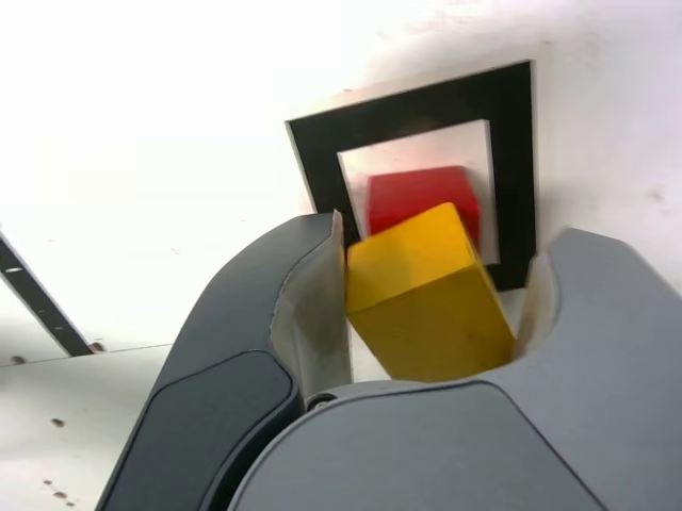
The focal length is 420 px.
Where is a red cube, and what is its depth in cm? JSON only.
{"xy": [401, 196], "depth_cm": 15.9}
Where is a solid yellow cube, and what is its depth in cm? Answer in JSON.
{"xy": [422, 306], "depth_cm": 12.1}
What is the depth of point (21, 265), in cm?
23.1
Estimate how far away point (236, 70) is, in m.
0.165
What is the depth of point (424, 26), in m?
0.150
